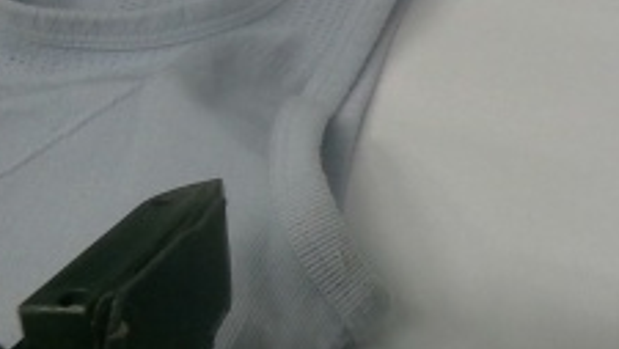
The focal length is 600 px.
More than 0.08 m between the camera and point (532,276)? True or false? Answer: true
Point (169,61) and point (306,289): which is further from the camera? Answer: Point (169,61) is deeper.
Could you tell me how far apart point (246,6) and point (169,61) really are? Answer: approx 0.038 m
